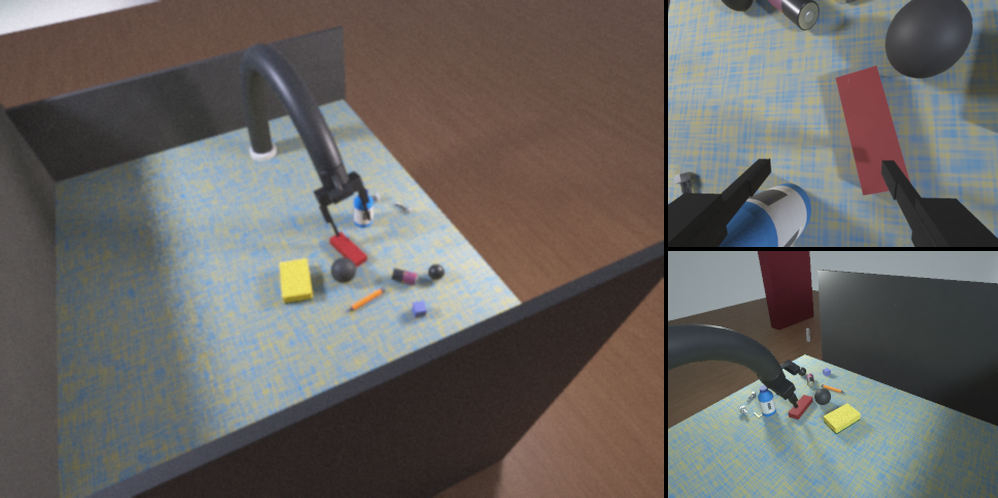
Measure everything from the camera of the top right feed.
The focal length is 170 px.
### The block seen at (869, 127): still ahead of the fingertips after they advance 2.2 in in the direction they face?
No.

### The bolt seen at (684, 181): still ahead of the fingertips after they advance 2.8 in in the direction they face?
No.

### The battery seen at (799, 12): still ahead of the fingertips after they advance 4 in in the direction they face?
No.

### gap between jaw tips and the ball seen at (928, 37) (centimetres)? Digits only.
12.3

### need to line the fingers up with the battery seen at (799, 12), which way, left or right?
left

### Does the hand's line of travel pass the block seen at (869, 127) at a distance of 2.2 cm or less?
No.

